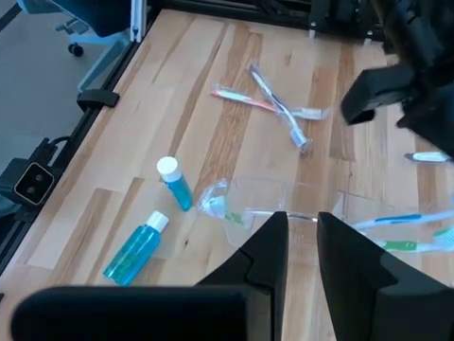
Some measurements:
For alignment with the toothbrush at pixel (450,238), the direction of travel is right.
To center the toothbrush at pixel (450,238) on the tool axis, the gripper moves 12.1 centimetres to the right and 7.1 centimetres down.
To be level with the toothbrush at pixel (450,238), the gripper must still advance 10.0 centimetres.
